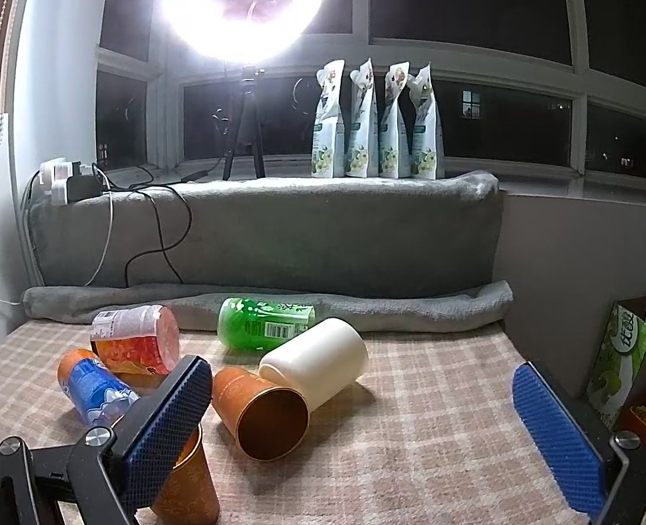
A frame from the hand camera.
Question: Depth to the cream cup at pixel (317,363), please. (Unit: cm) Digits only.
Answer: 33.4

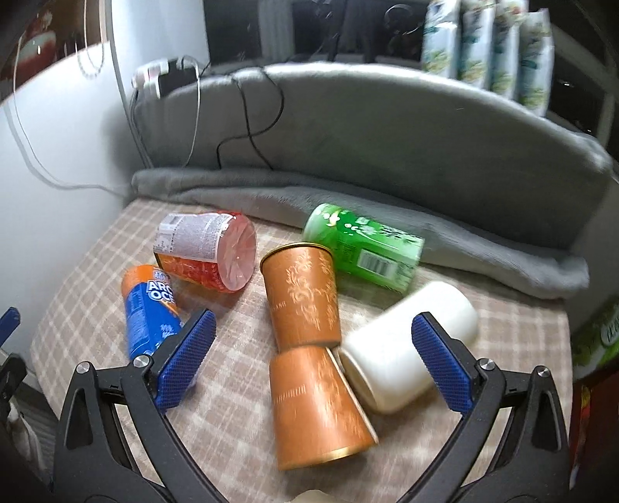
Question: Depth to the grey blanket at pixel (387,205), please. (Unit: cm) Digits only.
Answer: 27.6

